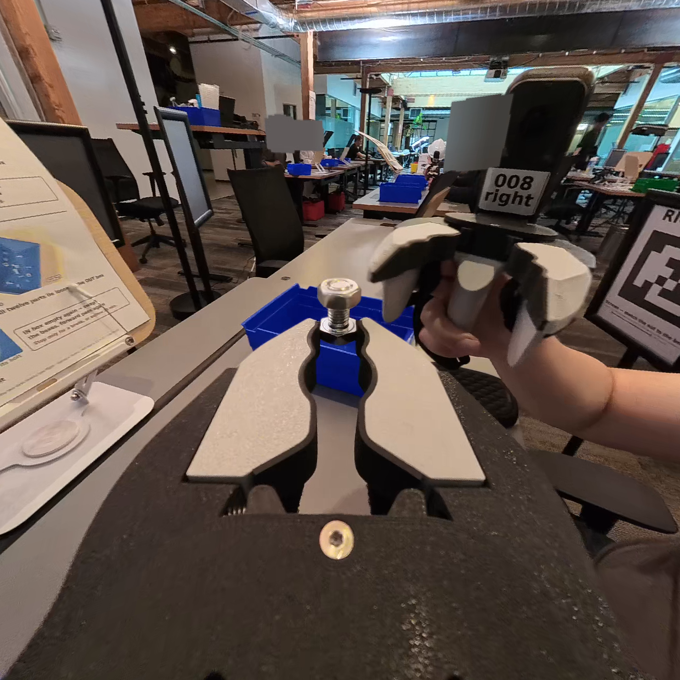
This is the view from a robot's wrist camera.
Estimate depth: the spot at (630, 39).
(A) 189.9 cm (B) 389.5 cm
(B)
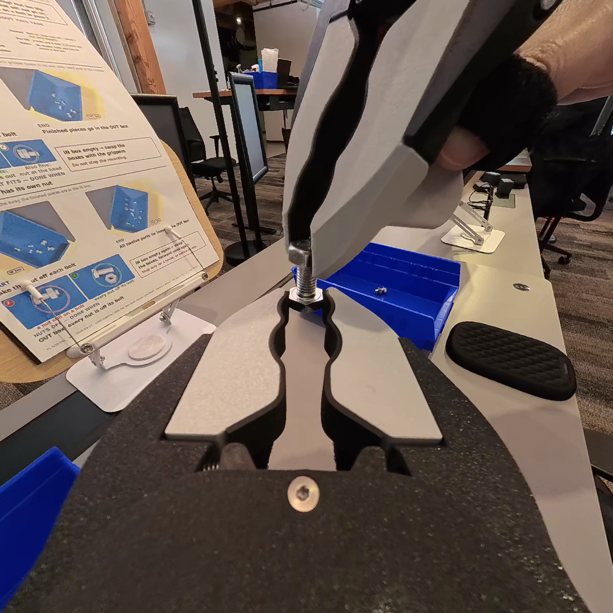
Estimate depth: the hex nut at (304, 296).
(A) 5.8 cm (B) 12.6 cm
(B)
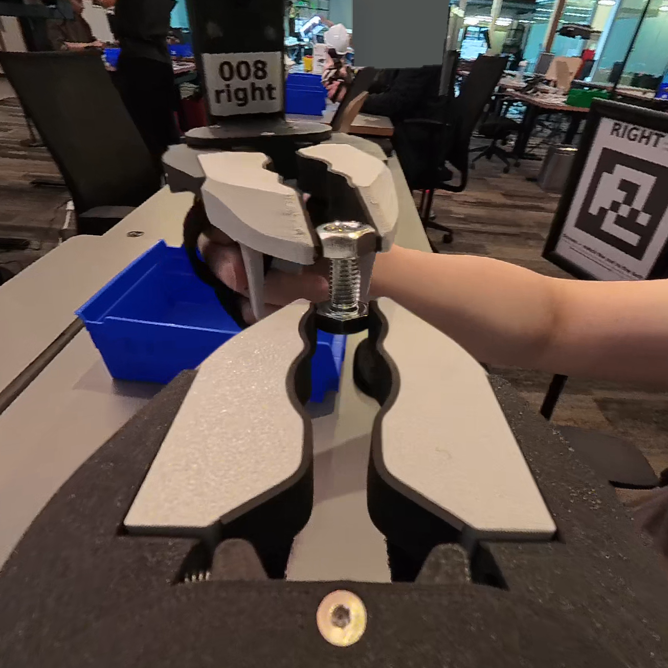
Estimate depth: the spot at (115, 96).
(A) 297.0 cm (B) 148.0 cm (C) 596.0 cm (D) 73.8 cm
(B)
